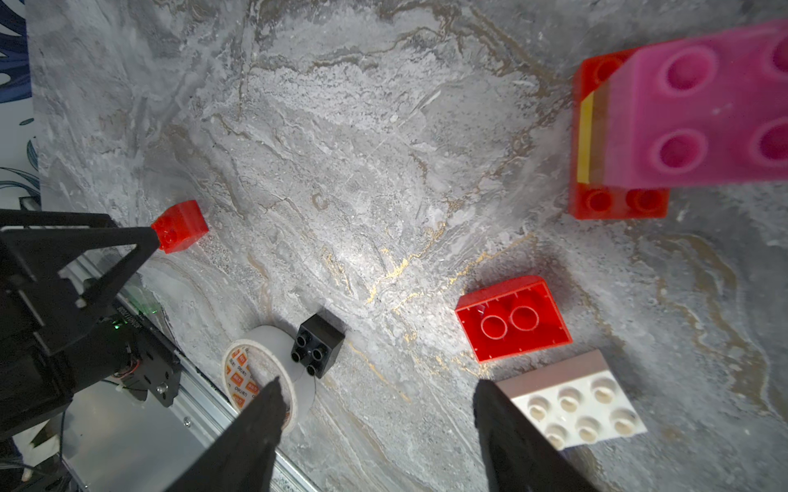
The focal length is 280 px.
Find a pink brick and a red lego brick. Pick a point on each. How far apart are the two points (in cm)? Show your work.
Pink brick: at (699, 93), depth ≈ 6.2 cm
Red lego brick: at (510, 318), depth ≈ 14.5 cm
Difference across the image ≈ 6.9 cm
Depth difference = 14.5 - 6.2 = 8.3 cm
Distance = √(difference across the image² + depth difference²) = √(6.9² + 8.3²) = 10.8 cm
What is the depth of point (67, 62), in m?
0.305
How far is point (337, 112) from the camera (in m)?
0.185
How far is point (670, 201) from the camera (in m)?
0.127
